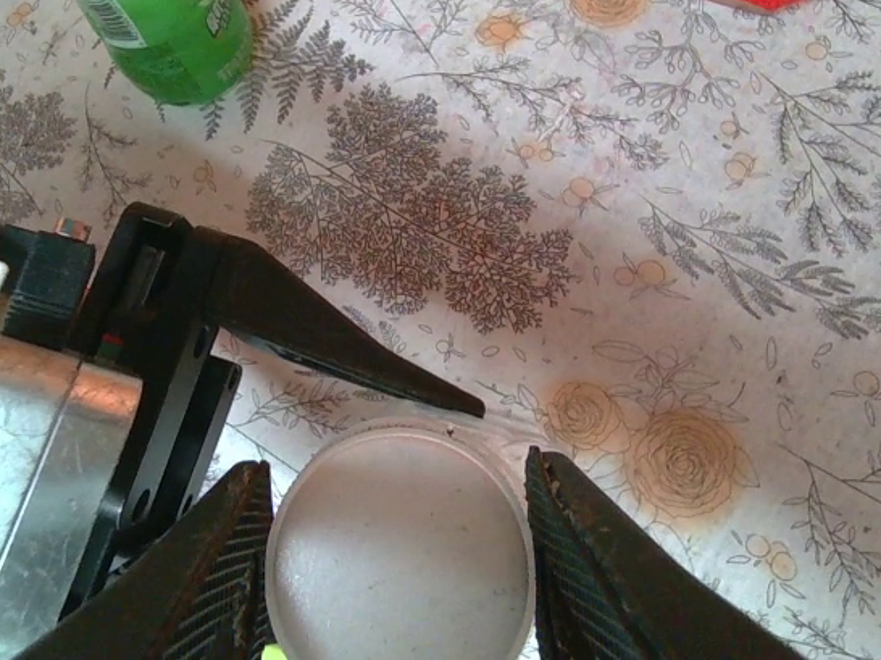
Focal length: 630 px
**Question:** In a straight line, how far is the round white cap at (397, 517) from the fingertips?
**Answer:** 0.4 cm

